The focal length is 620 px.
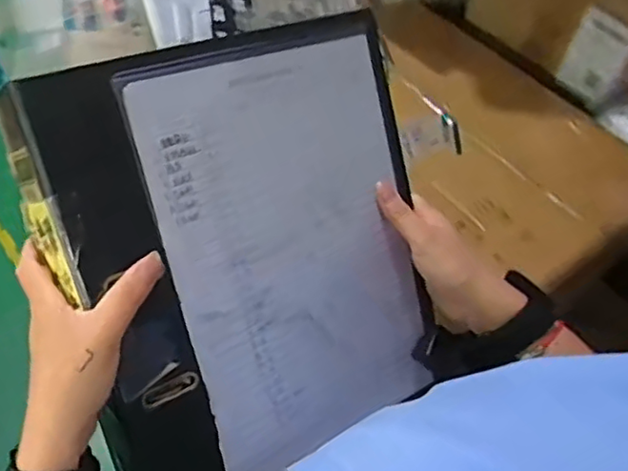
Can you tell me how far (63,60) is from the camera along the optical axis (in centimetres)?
38.7

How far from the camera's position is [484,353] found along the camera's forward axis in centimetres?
50.4

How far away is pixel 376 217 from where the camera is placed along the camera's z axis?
516 mm

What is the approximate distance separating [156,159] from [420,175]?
432mm

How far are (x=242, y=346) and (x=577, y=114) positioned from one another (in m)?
0.619

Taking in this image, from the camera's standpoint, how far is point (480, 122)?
91.3cm

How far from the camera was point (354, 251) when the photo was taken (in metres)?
0.502

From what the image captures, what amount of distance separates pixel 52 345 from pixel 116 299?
0.048 m

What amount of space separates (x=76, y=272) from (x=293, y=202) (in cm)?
16.6

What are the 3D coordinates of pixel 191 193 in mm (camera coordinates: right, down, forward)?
(-81, -28, 403)

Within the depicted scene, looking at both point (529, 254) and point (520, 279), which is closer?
point (520, 279)

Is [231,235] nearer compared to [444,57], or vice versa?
[231,235]

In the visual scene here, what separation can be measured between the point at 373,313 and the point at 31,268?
0.878ft

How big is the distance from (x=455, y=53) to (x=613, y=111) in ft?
0.791

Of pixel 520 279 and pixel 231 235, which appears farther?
pixel 520 279

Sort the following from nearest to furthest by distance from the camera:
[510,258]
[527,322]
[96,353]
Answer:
[96,353] → [527,322] → [510,258]

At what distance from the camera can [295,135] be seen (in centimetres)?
45.7

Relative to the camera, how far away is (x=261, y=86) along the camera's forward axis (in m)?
0.435

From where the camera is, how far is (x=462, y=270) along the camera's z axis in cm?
47.1

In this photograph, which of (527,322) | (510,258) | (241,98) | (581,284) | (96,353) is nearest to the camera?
(96,353)

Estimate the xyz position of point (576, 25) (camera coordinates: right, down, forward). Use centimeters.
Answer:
(32.8, -26.6, 85.4)

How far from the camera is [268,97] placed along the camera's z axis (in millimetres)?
439

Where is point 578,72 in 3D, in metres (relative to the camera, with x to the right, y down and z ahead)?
(0.342, -0.212, 0.879)
